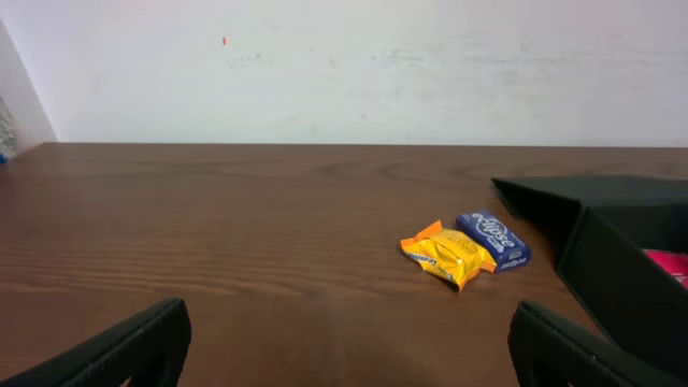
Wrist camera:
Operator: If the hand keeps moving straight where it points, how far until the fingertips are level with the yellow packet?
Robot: Approx. 8.0 inches
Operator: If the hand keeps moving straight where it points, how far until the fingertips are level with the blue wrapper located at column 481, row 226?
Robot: Approx. 9.6 inches
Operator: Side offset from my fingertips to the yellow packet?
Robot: 3.7 inches to the right
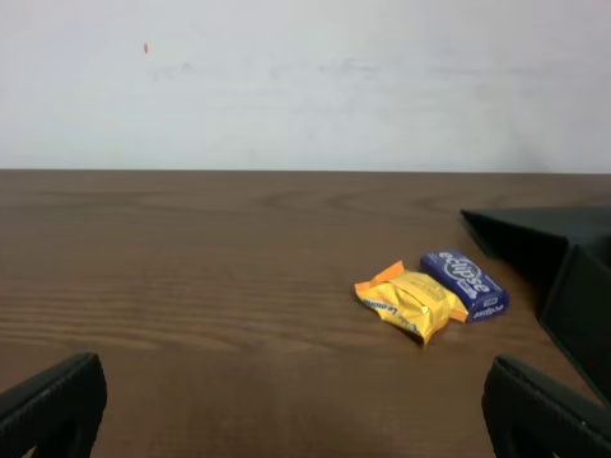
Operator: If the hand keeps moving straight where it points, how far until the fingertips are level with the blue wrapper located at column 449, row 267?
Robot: Approx. 9.6 inches
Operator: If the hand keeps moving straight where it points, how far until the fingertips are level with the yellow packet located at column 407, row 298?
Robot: Approx. 8.0 inches
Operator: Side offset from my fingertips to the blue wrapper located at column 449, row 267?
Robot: 5.6 inches to the right
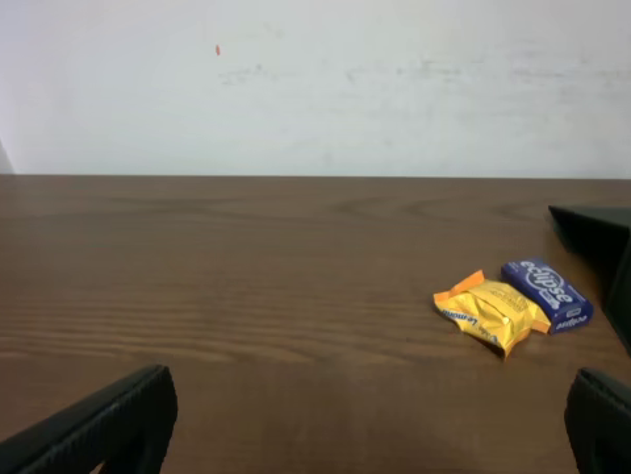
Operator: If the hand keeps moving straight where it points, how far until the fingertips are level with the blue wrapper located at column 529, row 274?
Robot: Approx. 9.8 inches
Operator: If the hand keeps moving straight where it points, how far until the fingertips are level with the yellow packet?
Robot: Approx. 8.0 inches
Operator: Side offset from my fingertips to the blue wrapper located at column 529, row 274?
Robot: 5.5 inches to the right
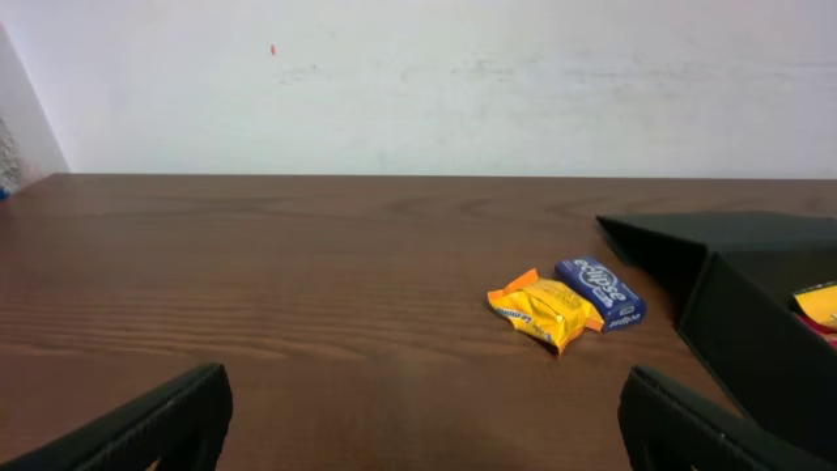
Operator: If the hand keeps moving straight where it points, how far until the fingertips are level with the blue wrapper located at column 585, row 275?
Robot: Approx. 9.6 inches
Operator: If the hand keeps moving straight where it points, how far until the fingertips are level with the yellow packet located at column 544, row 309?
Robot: Approx. 7.9 inches
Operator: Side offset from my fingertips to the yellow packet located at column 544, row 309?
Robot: 3.8 inches to the right
